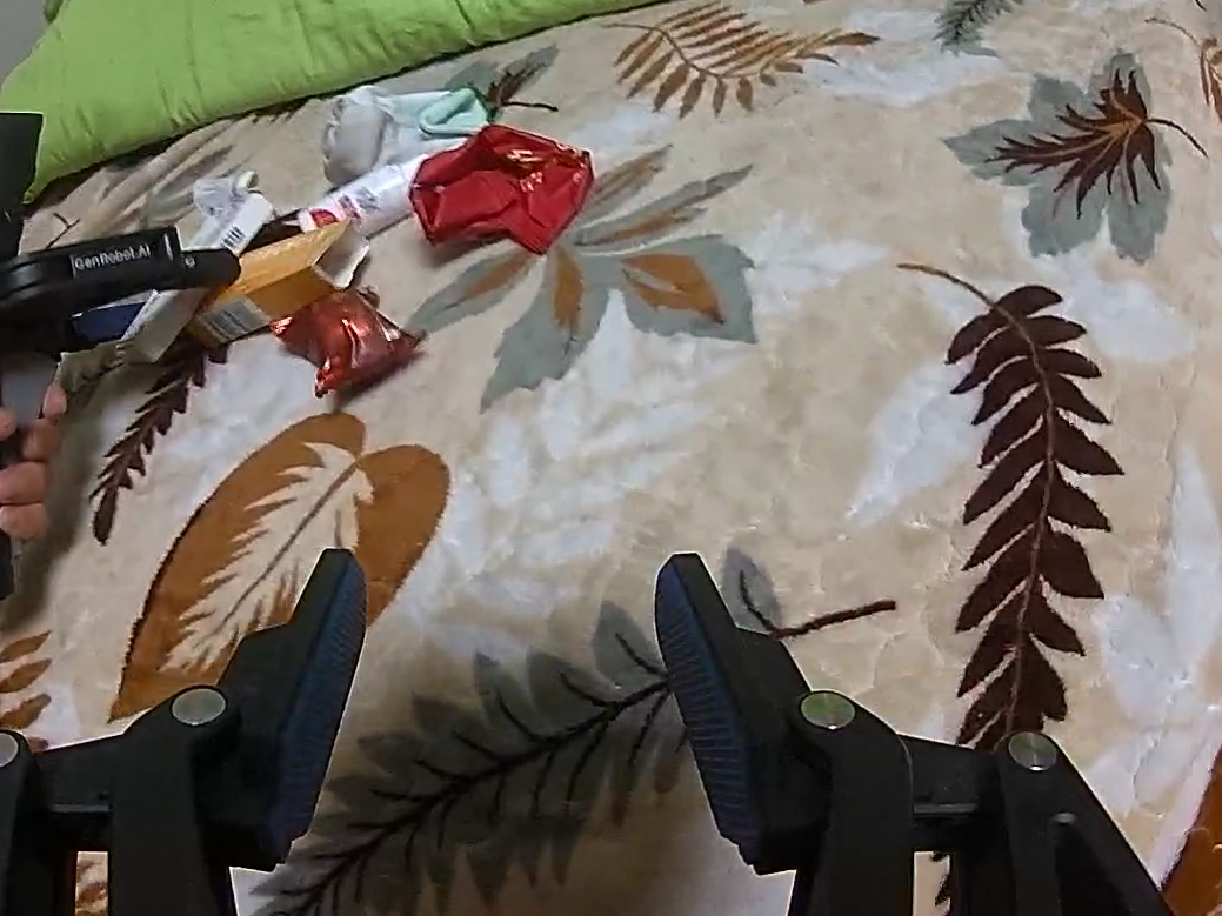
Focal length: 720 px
Q: Looking at this picture, how long is the dark red candy wrapper seen at column 518, row 186, in millimetres?
A: About 80 mm.
Q: How much distance lies between the dark red candy wrapper seen at column 518, row 186 and the leaf-patterned blanket seen at column 1007, row 308, point to point, in millimetres?
A: About 221 mm.
Q: How far does the camera sit from the leaf-patterned blanket, in millimetres?
A: About 214 mm.
